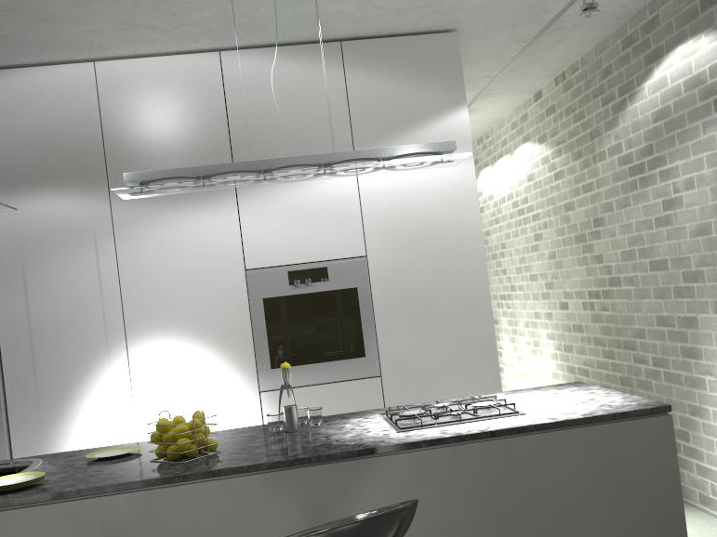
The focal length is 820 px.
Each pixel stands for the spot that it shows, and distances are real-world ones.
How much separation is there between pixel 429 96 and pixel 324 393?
184 centimetres

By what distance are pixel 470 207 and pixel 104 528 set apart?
287 centimetres

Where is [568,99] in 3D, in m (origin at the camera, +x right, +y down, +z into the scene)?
(1.58, -1.27, 6.19)

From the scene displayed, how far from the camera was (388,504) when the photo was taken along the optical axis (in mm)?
2829

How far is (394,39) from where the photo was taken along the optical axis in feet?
15.9

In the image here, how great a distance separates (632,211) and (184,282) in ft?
9.42

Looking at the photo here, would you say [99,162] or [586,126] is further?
[586,126]

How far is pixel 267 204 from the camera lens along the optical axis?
473 cm

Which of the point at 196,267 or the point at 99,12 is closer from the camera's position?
the point at 99,12

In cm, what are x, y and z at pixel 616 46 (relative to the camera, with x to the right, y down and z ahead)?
(166, -143, 530)

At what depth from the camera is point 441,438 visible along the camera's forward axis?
2859mm

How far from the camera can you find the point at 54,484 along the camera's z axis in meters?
2.86

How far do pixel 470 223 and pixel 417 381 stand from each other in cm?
98

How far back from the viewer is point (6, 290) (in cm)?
455

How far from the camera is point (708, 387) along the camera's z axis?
182 inches

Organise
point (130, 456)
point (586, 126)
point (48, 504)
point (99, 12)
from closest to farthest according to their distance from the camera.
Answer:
point (48, 504), point (130, 456), point (99, 12), point (586, 126)

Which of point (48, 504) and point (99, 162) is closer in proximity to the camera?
point (48, 504)

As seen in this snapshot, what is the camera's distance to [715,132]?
427 centimetres

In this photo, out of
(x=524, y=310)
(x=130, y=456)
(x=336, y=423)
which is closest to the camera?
(x=130, y=456)

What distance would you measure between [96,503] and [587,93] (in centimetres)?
446

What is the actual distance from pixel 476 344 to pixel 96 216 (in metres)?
2.28

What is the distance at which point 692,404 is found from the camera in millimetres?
4830

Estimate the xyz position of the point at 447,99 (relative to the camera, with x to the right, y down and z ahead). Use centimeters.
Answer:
(53, -99, 486)
